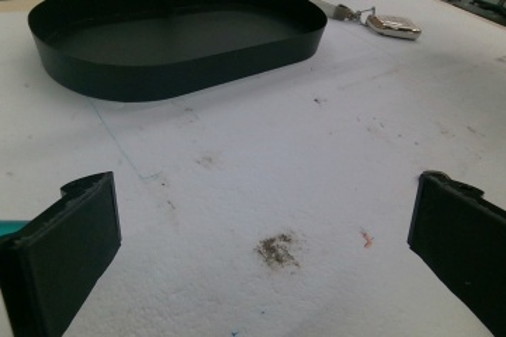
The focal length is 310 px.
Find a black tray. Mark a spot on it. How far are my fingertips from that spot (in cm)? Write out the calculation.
Where the fingertips would meet: pixel (259, 188), depth ≈ 11.4 cm
Black tray: pixel (131, 51), depth ≈ 28.3 cm
Forward = object depth - fingertip depth = 28.3 - 11.4 = 16.9 cm
Right of the fingertips ≈ -10.5 cm
Down from the fingertips ≈ -11.7 cm
Distance = √(forward² + right² + down²) = √(16.9² + (-10.5)² + (-11.7)²) = 23.1 cm
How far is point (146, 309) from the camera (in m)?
0.135
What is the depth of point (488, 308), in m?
0.067
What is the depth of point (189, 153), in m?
0.205
